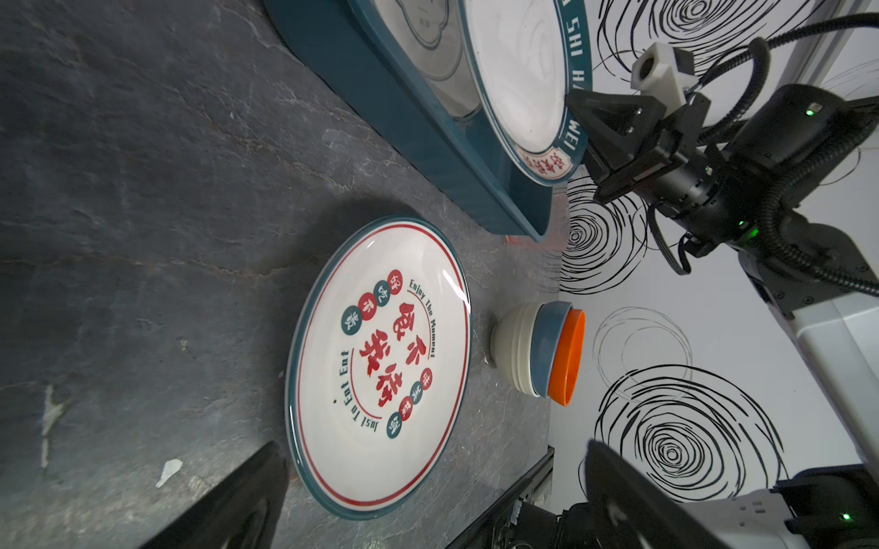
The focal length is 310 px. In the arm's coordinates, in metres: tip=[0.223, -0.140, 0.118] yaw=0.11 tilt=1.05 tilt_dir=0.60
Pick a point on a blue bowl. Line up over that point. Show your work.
Blue bowl: pixel (554, 311)
Going straight down, the gripper lands at: (243, 380)
Error right in the image ~ 0.306 m
Error up in the image ~ 0.001 m
Image right, in the arm's axes = (cos(yaw), sin(yaw)) = (cos(0.11), sin(0.11)) = (0.994, 0.110)
Image up, in the arm's axes = (-sin(yaw), cos(yaw)) = (-0.110, 0.994)
Move = error right * image right + error up * image up = 0.306 * (0.994, 0.110) + 0.001 * (-0.110, 0.994) = (0.304, 0.035) m
New position = tip + move = (0.223, -0.140) + (0.304, 0.035) = (0.527, -0.105) m
Length of the move = sqrt(0.304**2 + 0.035**2) = 0.306 m
Already lined up (within 0.02 m)? 0.306 >= 0.02, so no
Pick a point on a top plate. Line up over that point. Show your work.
Top plate: pixel (380, 351)
Going straight down, the gripper lands at: (243, 380)
Error right in the image ~ 0.096 m
Error up in the image ~ -0.008 m, after correcting for the viewing angle (in raw pixels, the point is above the landing spot)
Image right, in the arm's axes = (cos(yaw), sin(yaw)) = (cos(0.11), sin(0.11)) = (0.994, 0.110)
Image up, in the arm's axes = (-sin(yaw), cos(yaw)) = (-0.110, 0.994)
Move = error right * image right + error up * image up = 0.096 * (0.994, 0.110) + (-0.008) * (-0.110, 0.994) = (0.096, 0.003) m
New position = tip + move = (0.223, -0.140) + (0.096, 0.003) = (0.319, -0.137) m
Length of the move = sqrt(0.096**2 + 0.003**2) = 0.096 m
Already lined up (within 0.02 m)? 0.096 >= 0.02, so no
